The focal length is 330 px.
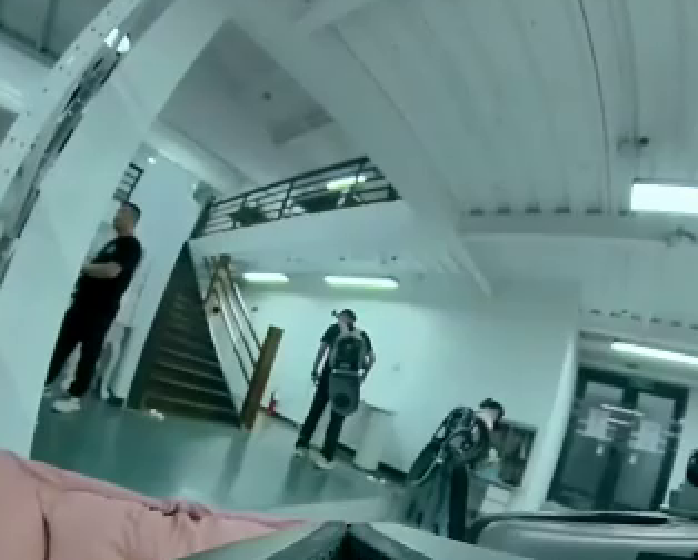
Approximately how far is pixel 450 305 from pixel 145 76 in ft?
12.106

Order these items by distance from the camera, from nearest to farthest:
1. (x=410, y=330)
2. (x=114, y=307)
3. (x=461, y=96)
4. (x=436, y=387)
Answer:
(x=461, y=96)
(x=114, y=307)
(x=436, y=387)
(x=410, y=330)

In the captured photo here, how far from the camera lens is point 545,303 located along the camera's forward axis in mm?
3368

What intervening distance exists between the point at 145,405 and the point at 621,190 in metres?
4.295

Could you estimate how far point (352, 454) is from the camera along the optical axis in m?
3.570

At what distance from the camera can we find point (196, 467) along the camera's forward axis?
196.4 centimetres

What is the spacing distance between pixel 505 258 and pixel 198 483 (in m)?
3.388

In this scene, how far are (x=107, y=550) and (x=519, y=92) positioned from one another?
7.680 ft

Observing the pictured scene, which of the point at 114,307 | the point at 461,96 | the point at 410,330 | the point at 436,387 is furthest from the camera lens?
the point at 410,330

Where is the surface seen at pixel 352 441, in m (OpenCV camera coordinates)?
(0.046, 1.887, 3.632)

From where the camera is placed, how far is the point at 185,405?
10.334 feet

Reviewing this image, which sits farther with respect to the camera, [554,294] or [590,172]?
[554,294]

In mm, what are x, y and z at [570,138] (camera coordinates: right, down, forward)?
(1291, -896, 1814)

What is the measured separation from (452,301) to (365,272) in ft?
4.147

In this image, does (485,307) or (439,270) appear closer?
(485,307)

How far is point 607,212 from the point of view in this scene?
2182 mm

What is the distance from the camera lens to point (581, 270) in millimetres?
2977

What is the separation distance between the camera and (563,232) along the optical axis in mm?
2364

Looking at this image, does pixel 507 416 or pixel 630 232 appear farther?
pixel 507 416

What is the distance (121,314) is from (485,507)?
394.6cm

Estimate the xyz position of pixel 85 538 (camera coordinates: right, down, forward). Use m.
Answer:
(-0.362, 0.325, 0.290)

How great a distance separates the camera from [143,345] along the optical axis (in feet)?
9.096

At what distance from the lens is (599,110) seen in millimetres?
1546
